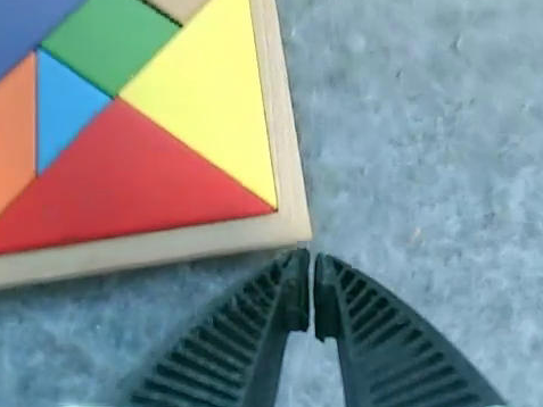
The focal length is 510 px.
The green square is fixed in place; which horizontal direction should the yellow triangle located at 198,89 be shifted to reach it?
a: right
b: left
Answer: b
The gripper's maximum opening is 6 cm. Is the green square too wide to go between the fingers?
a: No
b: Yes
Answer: a
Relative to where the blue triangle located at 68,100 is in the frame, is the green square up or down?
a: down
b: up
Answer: b
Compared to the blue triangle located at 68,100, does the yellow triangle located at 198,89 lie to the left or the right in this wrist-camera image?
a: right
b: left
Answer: a
